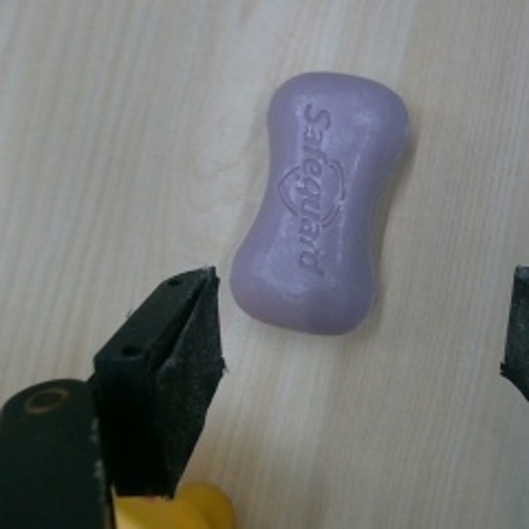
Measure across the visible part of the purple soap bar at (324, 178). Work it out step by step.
Actual size ≈ 8.7 cm
Opposite edges: (293, 329), (346, 76)
Size in the image = √((346 - 293)² + (329 - 76)²) = 258 px
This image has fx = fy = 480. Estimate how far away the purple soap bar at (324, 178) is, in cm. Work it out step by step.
Depth = focal length · actual size / size in the image = 480 · 8.7 / 258 = 16.2 cm
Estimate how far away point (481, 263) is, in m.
0.182
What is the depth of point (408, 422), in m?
0.180
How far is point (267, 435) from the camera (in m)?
0.184
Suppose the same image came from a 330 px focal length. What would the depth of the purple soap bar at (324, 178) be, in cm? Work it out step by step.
Depth = focal length · actual size / size in the image = 330 · 8.7 / 258 = 11.1 cm
